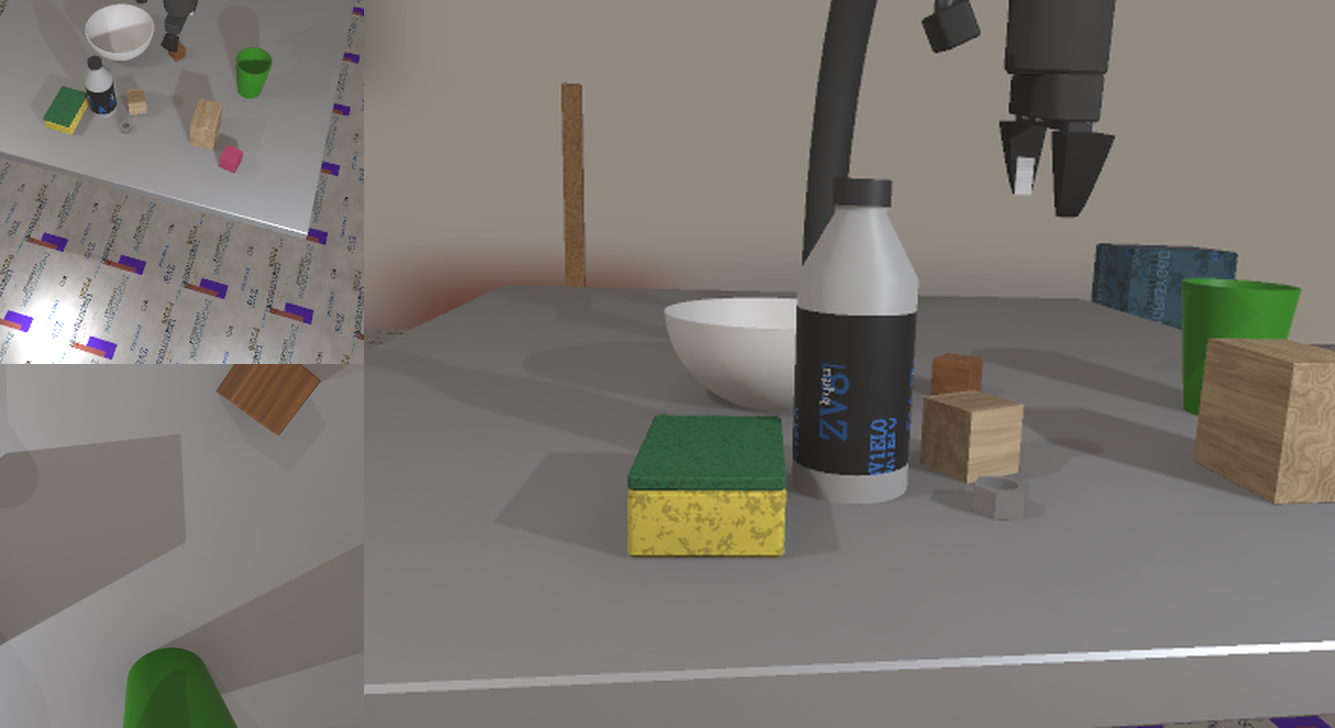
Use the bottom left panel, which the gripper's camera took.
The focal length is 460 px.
| L/R of the block at pixel (268, 391) w.r.t. gripper | right |
| viewer distance to the block at pixel (268, 391) | 212 millimetres |
